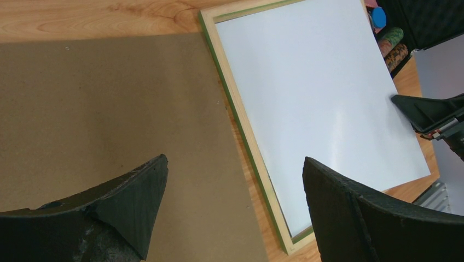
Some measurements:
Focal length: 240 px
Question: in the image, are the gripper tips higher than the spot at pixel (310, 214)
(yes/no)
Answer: yes

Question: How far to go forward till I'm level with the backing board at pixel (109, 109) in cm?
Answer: 13.2

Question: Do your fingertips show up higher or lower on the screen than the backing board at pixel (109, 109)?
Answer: lower

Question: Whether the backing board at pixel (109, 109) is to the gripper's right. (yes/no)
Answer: no

